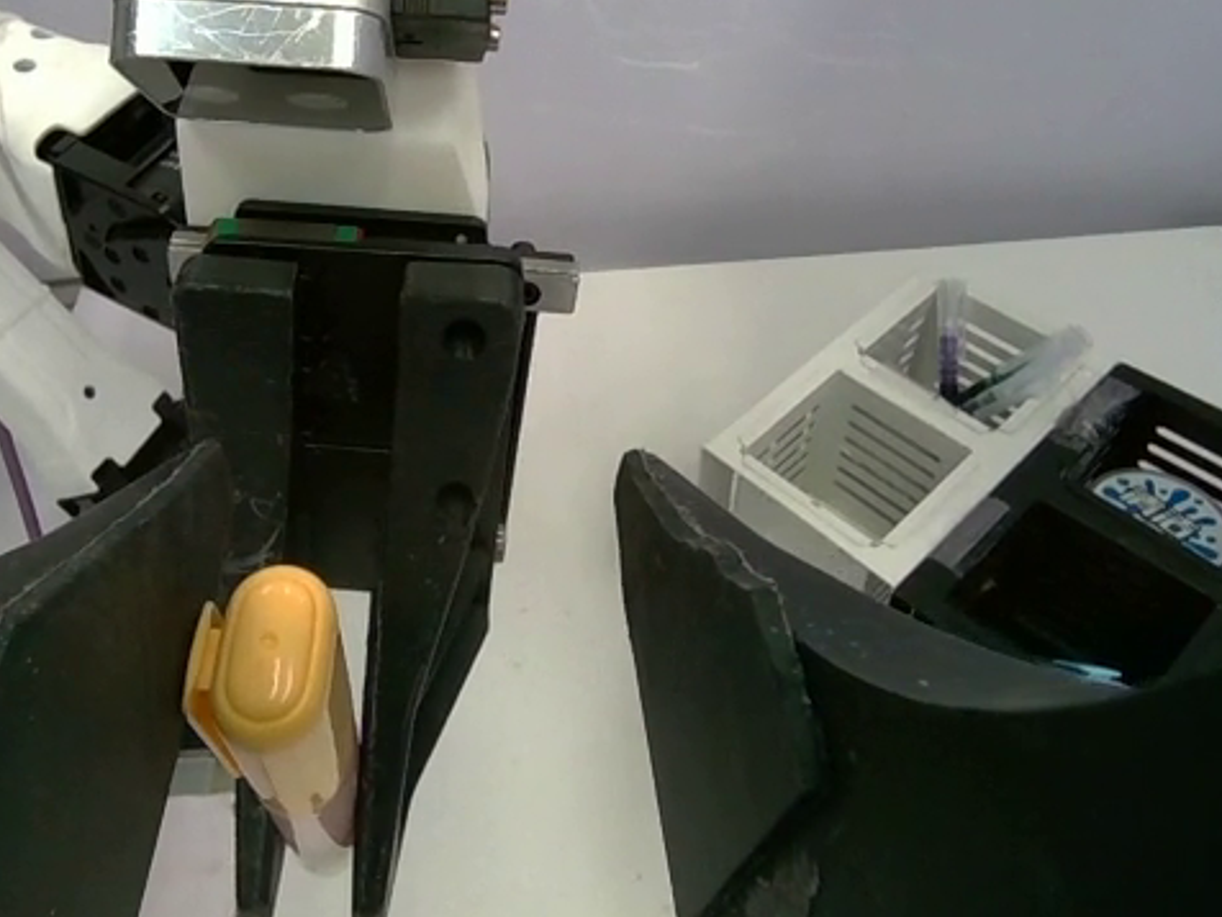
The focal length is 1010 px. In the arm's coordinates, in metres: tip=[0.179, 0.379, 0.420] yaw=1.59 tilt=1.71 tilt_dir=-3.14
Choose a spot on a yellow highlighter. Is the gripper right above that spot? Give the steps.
Yellow highlighter: at (268, 681)
Spot straight below the gripper: below the picture
Gap right in the picture ≈ -0.017 m
Gap up in the picture ≈ -0.037 m (as if seen from straight overhead; perspective puts the point's pixel above the landing spot)
Picture right, in the arm's axes = (cos(yaw), sin(yaw)) = (cos(1.59), sin(1.59)) = (-0.019, 1.000)
Picture up, in the arm's axes = (-sin(yaw), cos(yaw)) = (-1.000, -0.019)
Move = gap right × picture right + gap up × picture up = -0.017 × (-0.019, 1.000) + (-0.037) × (-1.000, -0.019) = (0.037, -0.016) m
Target = tip + move = (0.179, 0.379) + (0.037, -0.016) = (0.216, 0.363) m
Length of the move = √(0.037² + (-0.016)²) = 0.040 m
Lined up (within 0.02 m)? 0.040 ≥ 0.02, so no
